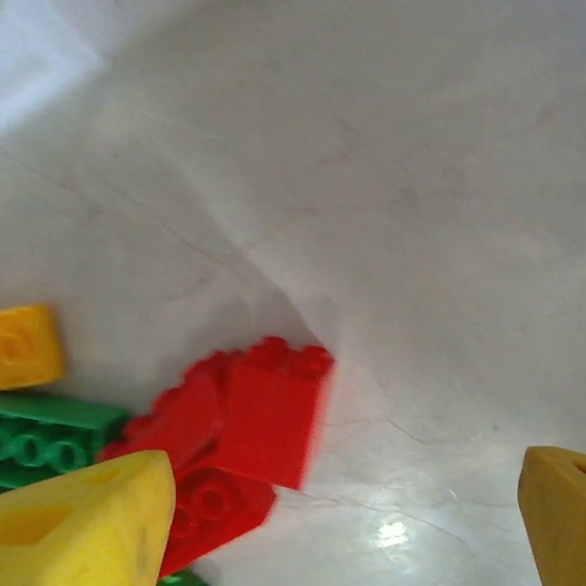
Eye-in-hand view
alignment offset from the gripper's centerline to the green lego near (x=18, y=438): Left: 12.7cm, then down: 6.1cm
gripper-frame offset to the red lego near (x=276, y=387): Left: 2.2cm, then down: 2.4cm, then forward: 5.9cm
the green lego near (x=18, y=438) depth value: 18.6cm
